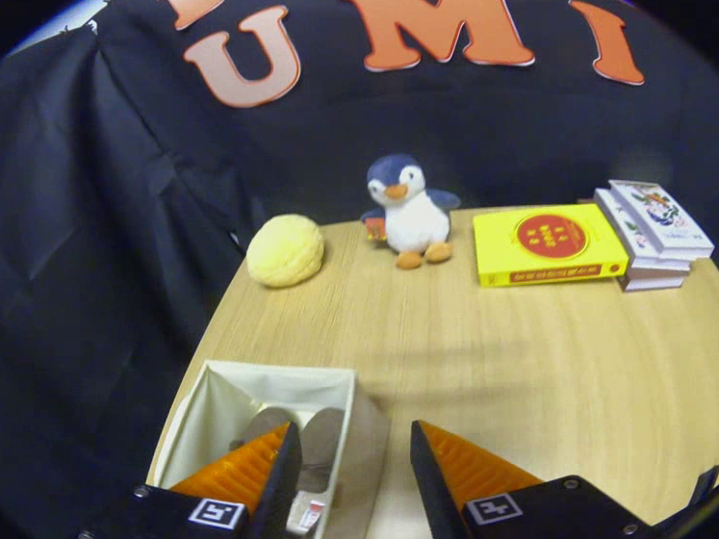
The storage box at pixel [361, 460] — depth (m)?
~0.246 m

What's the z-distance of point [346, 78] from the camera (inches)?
~22.5 in

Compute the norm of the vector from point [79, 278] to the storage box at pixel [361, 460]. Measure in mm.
~802 mm

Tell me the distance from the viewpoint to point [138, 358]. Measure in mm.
~686 mm

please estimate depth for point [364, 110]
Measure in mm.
~629 mm

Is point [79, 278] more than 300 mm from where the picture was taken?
yes

